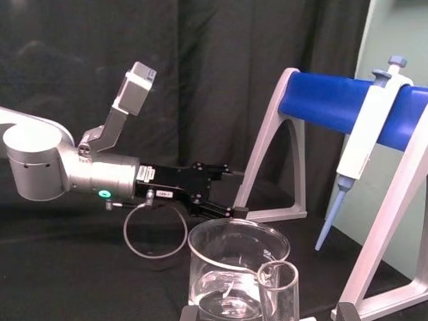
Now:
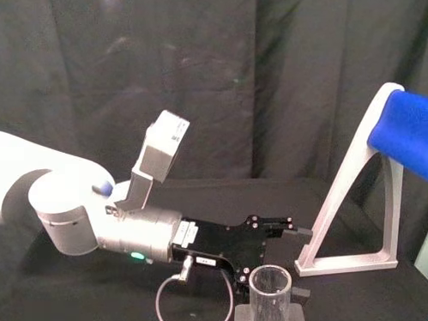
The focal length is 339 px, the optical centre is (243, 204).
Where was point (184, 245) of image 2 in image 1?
[146, 181]
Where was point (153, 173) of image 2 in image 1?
[130, 108]
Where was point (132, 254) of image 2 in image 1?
[100, 192]
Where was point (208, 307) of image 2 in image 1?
[162, 248]
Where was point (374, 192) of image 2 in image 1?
[282, 177]
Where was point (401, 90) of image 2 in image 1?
[298, 71]
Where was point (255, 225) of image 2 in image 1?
[200, 168]
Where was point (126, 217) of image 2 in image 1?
[94, 161]
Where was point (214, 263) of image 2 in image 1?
[171, 194]
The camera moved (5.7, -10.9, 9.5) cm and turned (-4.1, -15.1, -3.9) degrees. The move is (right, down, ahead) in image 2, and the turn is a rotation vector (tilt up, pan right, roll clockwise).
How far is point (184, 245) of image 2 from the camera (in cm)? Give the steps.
Same point in image 1: (146, 181)
Lens distortion: small
Without the rotation = (146, 181) rotated by (4.1, 15.1, 3.9) degrees = (240, 154)
Shift in y = 154 − 245 = -91 px
Pixels from centre = 154 − 204 = -50 px
Depth = (focal length × move down − pixels from centre × move ahead) / shift = (339 × (-10.9) − (-50) × 9.5) / (-91) = (-3695.1 − (-475)) / (-91) = -3220.1 / (-91) = 35.4 cm
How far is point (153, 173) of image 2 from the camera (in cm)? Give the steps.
Same point in image 1: (130, 108)
Lens distortion: small
Without the rotation = (130, 108) rotated by (4.1, 15.1, 3.9) degrees = (229, 82)
Shift in y = 82 − 173 = -91 px
Pixels from centre = 82 − 204 = -122 px
Depth = (focal length × move down − pixels from centre × move ahead) / shift = (339 × (-10.9) − (-122) × 9.5) / (-91) = (-3695.1 − (-1159)) / (-91) = -2536.1 / (-91) = 27.9 cm
